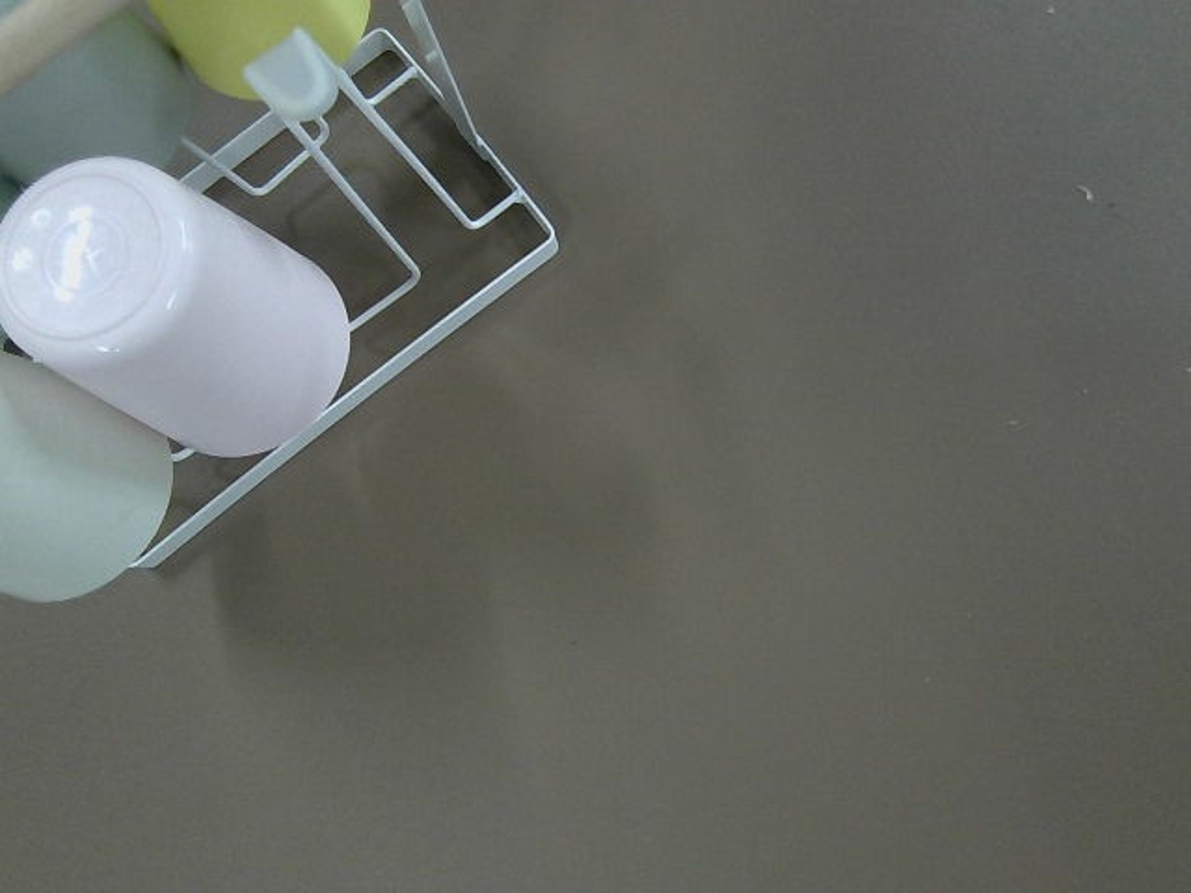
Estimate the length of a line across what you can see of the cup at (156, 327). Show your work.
True size ≈ 6.1 cm
Edge pixels: (111, 402), (226, 211)
Apparent size = √((226 - 111)² + (402 - 211)²) = 223 px
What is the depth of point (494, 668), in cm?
35.3
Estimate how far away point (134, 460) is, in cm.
27.2
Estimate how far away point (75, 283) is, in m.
0.212
